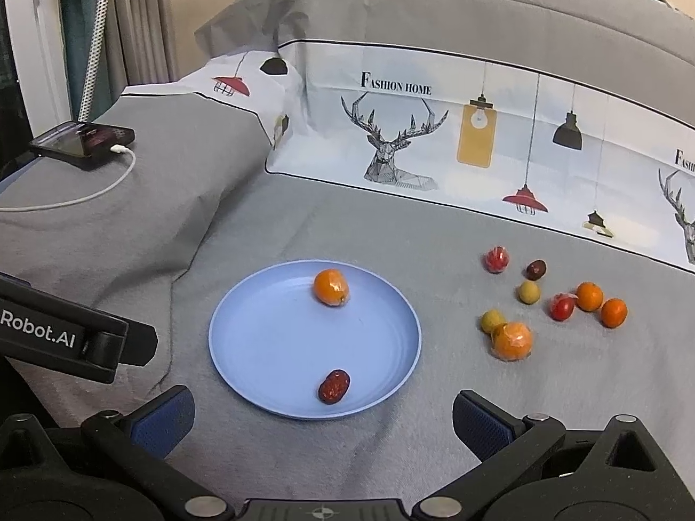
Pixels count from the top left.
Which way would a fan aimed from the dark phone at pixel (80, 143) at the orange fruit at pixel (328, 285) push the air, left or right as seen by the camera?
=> right
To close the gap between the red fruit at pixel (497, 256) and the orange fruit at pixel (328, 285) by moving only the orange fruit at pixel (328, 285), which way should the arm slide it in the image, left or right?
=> right
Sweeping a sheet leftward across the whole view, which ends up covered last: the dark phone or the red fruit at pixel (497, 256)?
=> the dark phone
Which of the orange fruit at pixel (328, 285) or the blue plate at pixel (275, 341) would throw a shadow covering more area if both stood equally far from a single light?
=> the blue plate
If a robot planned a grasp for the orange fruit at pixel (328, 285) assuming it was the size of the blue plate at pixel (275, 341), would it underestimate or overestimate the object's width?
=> overestimate
